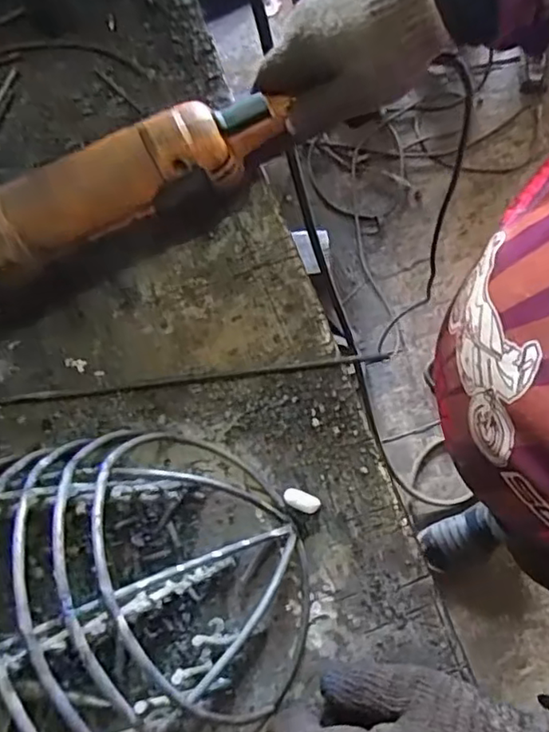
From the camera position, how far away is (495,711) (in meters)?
0.309

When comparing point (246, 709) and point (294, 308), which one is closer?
point (246, 709)

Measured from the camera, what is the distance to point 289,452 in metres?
0.420

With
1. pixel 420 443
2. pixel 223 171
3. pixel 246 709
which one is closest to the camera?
pixel 246 709

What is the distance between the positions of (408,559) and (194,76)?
1.322ft

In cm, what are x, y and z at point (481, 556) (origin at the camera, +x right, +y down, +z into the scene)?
(42.8, 38.8, 114.6)

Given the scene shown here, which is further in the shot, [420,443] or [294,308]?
[420,443]

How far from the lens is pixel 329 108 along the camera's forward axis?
40.8 centimetres

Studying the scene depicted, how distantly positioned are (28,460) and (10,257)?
0.430 feet

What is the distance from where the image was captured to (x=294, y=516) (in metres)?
0.405

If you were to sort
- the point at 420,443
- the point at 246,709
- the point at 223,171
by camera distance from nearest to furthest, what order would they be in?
the point at 246,709 → the point at 223,171 → the point at 420,443

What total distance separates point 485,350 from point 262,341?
0.612ft

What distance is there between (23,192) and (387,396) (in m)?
0.970

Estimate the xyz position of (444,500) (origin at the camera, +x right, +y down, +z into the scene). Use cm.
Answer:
(36.7, 28.5, 120.5)

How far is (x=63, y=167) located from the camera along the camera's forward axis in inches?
17.24

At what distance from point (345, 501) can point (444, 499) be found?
886 mm

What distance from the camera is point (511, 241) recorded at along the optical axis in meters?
0.311

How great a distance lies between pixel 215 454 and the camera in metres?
0.435

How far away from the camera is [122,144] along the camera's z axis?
42.9 centimetres

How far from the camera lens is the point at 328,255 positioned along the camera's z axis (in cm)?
131.1

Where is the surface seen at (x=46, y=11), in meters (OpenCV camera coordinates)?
(-0.169, -0.278, 0.539)

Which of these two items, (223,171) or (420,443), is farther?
(420,443)

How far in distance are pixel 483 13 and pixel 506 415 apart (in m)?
0.255
